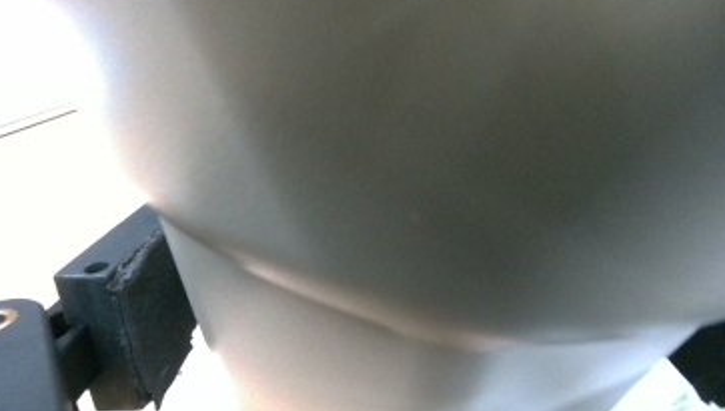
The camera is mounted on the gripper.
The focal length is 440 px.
The distance between the lens and point (27, 171) is 22.4 cm.
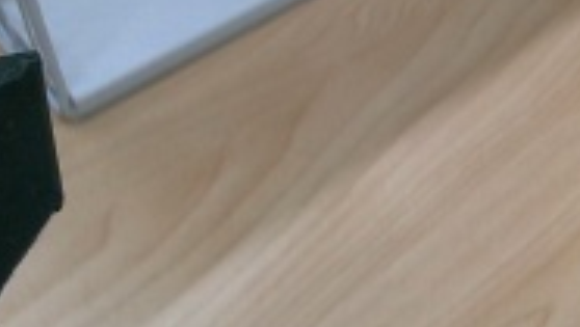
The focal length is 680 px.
The distance between the lens and point (116, 225) is 26.2 cm.
